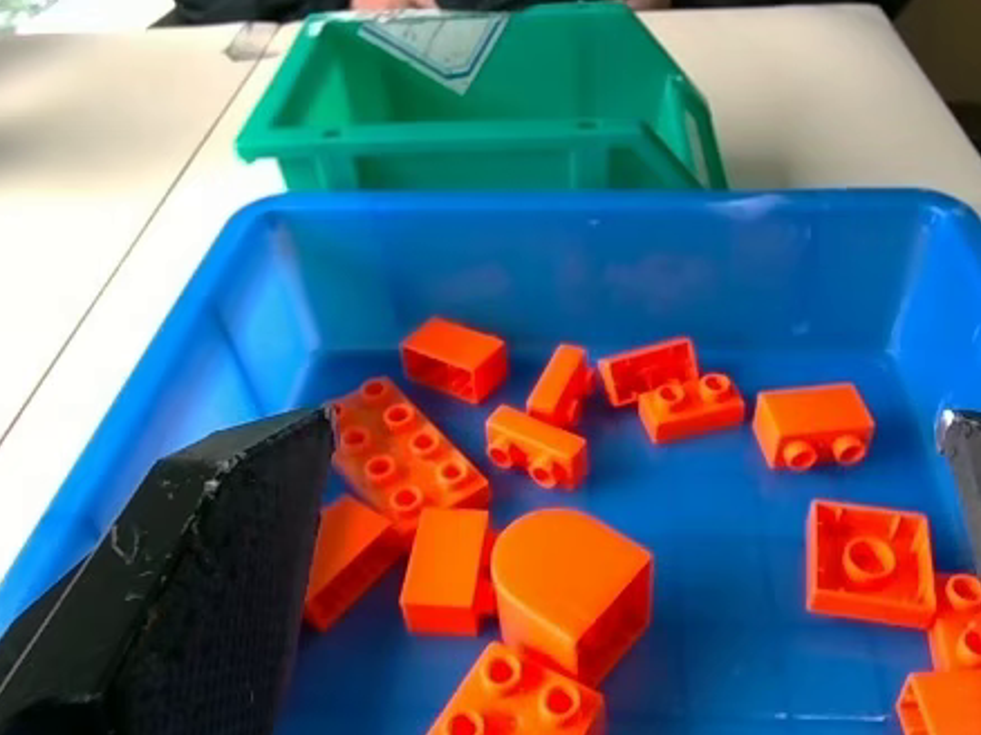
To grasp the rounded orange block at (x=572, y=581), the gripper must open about 43 millimetres.
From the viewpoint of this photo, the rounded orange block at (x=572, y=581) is 206 millimetres away.
